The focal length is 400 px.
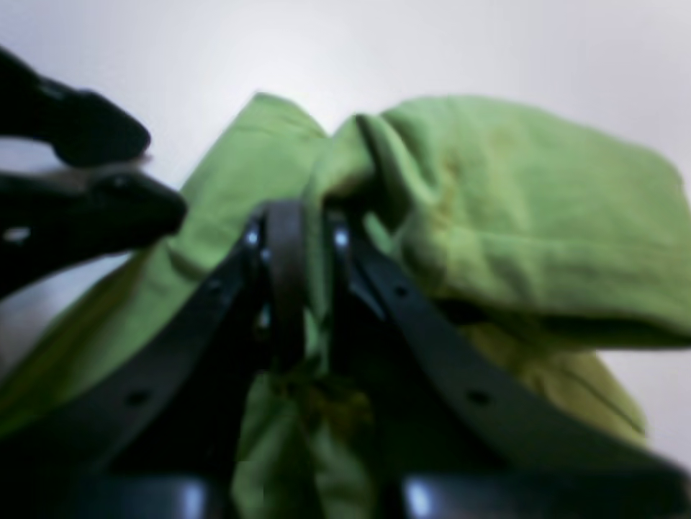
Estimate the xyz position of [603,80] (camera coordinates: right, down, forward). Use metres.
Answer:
(0.158, -0.111, 0.257)

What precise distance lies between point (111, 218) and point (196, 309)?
9.4 centimetres

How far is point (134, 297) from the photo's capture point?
0.526ft

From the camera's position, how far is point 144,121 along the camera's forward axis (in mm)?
203

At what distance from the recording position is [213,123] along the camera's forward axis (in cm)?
20.8

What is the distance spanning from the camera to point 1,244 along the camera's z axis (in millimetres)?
118

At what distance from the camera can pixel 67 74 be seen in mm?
203

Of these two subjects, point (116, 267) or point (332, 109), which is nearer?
point (116, 267)

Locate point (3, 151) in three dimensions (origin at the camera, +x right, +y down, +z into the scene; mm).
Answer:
(-178, -56, 189)

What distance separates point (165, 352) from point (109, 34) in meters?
0.235

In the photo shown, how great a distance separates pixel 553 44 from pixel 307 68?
0.158 metres

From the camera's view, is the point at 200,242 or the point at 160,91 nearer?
the point at 200,242

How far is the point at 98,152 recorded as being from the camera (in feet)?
0.596

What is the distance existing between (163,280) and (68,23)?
0.572 ft

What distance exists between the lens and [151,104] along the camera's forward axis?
0.206m

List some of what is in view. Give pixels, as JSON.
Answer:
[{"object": "T-shirt", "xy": [540, 217]}]

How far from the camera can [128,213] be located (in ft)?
0.489

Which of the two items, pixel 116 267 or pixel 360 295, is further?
pixel 116 267
